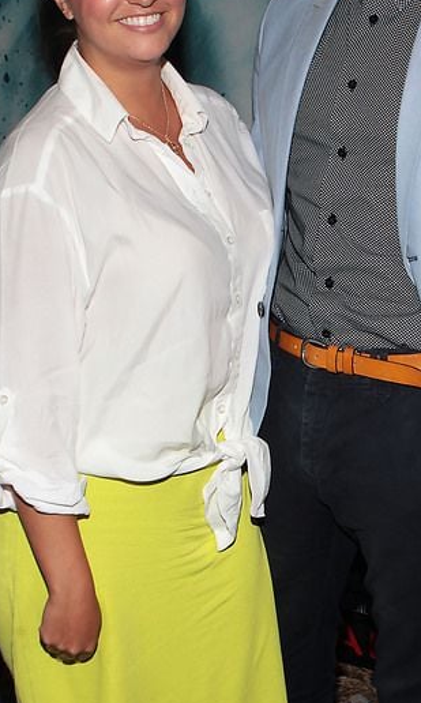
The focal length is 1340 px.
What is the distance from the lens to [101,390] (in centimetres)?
230

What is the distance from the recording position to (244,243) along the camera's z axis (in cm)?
250

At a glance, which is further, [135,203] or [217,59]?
[217,59]

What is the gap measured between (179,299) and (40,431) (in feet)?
1.07

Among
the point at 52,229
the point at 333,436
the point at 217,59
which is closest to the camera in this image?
the point at 52,229

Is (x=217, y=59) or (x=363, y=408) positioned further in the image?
(x=217, y=59)

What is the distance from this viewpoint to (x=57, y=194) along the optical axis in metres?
2.20

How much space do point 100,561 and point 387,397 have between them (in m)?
0.61

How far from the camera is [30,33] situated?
4463 mm

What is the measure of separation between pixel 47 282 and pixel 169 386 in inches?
11.9

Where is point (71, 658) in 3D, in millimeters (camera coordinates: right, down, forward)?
(-252, 558, 2439)

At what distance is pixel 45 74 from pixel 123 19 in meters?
2.17

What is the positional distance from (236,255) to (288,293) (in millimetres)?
235

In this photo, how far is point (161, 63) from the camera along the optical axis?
265 centimetres

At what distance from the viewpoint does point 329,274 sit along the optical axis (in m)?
2.55

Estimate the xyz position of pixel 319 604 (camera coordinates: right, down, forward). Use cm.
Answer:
(24, 55, 291)

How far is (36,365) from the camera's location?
2.21m

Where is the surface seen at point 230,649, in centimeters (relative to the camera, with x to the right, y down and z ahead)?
(4, 59, 266)

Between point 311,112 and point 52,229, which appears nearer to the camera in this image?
point 52,229

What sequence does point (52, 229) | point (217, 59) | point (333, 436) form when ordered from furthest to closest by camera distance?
point (217, 59) → point (333, 436) → point (52, 229)

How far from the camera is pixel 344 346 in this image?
2.53 meters

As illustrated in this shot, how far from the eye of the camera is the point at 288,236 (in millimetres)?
2682

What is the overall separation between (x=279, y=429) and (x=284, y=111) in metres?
0.63
